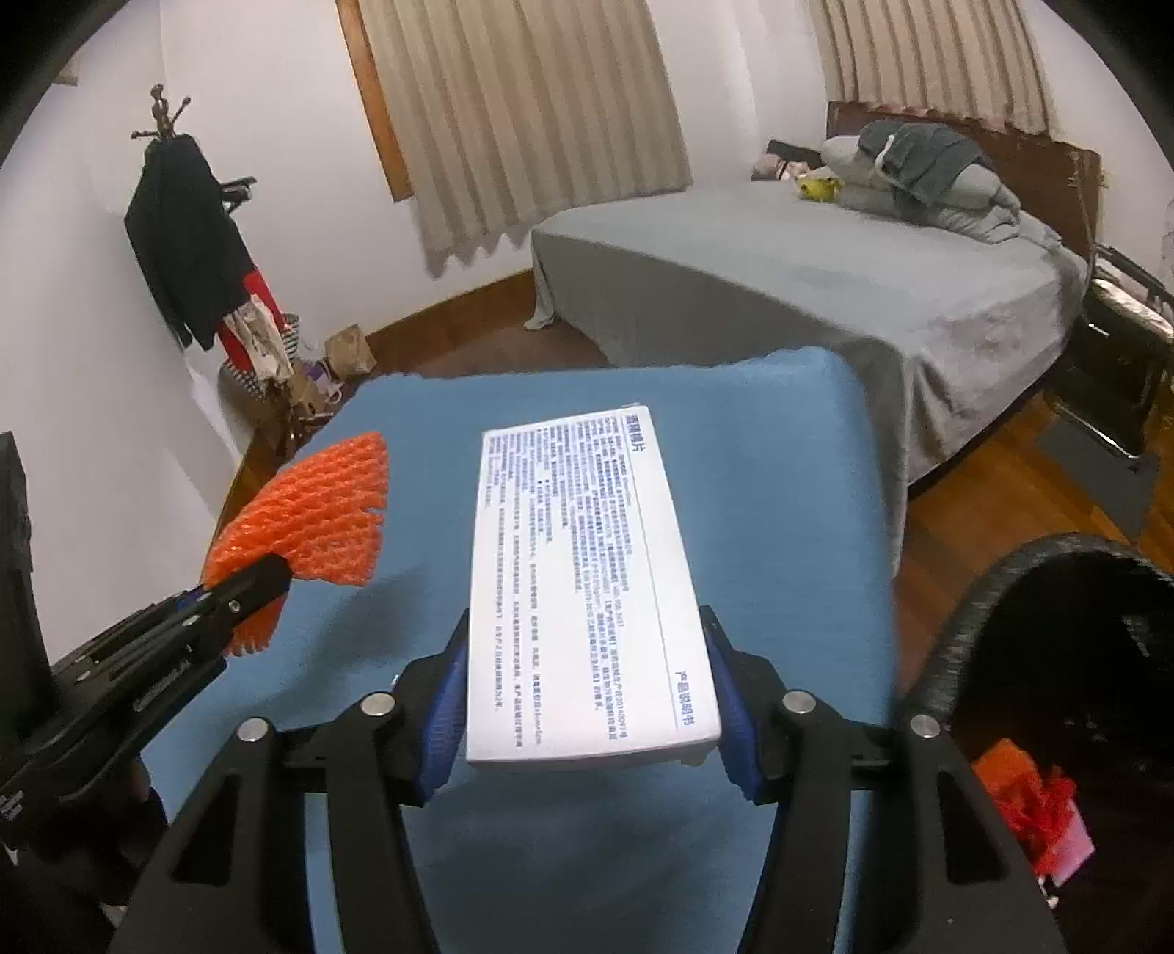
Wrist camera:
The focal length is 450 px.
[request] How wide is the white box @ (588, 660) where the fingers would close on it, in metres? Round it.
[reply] 0.05 m
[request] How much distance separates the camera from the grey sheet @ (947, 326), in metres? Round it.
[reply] 0.53 m
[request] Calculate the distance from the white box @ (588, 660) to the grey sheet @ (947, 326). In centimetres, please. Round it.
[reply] 81 cm
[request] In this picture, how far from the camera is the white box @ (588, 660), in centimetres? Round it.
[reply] 9 cm
